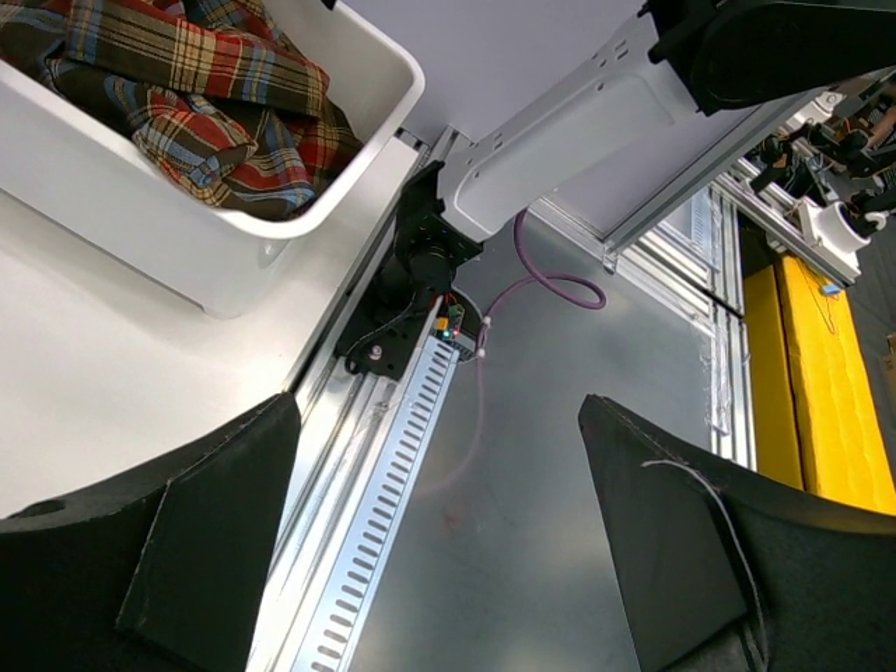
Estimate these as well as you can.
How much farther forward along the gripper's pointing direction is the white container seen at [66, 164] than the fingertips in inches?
9.0 inches.

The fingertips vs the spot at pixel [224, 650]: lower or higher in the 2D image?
Higher.

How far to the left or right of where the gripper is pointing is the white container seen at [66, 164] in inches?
Left 9.7 inches.

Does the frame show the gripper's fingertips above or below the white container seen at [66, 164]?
Below.

